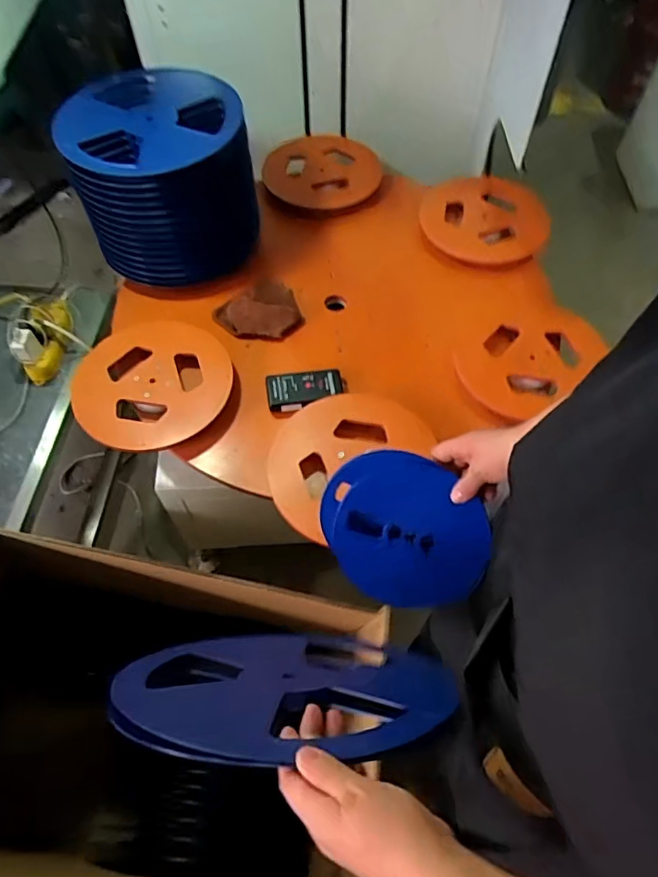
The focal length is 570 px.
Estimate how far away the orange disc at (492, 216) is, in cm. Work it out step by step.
Endpoints: (419, 221), (550, 221)
Real span ~ 28.0 cm
Apparent span = 550 - 419 = 131 px
Depth = focal length * real span / apparent span = 570 * 28.0 / 131 = 121.8 cm
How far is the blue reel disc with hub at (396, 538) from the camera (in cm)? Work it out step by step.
Endpoints: (321, 529), (491, 529)
Real span ~ 19.5 cm
Apparent span = 491 - 321 = 170 px
Depth = focal length * real span / apparent span = 570 * 19.5 / 170 = 65.4 cm
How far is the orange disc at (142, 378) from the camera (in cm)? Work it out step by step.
Endpoints: (70, 386), (232, 386)
Real span ~ 28.2 cm
Apparent span = 232 - 70 = 162 px
Depth = focal length * real span / apparent span = 570 * 28.2 / 162 = 99.2 cm
